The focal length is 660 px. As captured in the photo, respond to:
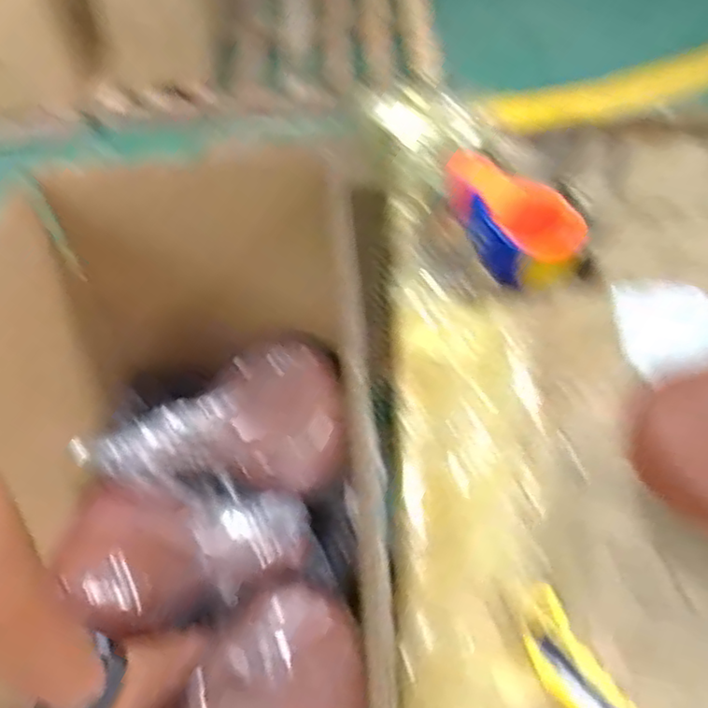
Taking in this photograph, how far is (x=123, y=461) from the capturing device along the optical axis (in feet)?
2.373

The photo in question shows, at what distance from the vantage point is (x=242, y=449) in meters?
0.722

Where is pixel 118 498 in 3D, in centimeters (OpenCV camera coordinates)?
(-25.2, 15.4, 70.5)

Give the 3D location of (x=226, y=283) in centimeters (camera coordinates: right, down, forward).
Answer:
(-15.6, -8.6, 80.8)

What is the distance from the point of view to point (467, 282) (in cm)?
72.2

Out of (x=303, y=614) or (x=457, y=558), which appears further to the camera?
(x=303, y=614)

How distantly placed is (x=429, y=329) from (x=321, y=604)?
0.297 meters

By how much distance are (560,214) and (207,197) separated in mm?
392

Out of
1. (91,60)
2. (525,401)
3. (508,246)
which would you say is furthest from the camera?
(91,60)

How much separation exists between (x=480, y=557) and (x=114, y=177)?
0.575 metres

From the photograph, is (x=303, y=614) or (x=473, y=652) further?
(x=303, y=614)

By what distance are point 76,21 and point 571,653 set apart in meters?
2.100

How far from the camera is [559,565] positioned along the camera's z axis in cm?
54.3

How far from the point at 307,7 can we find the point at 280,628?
8.240 ft

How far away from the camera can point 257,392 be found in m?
0.783

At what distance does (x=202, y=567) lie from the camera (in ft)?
2.185

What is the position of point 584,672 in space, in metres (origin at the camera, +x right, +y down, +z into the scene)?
(0.164, 0.228, 0.472)

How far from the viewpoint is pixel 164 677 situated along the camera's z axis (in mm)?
587

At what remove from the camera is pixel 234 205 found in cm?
74.9

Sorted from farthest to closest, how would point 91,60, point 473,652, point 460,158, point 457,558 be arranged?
point 91,60 > point 460,158 > point 457,558 > point 473,652

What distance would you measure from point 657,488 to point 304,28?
251.9 cm

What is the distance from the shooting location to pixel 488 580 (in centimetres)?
53.3

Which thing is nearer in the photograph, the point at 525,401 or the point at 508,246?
the point at 525,401
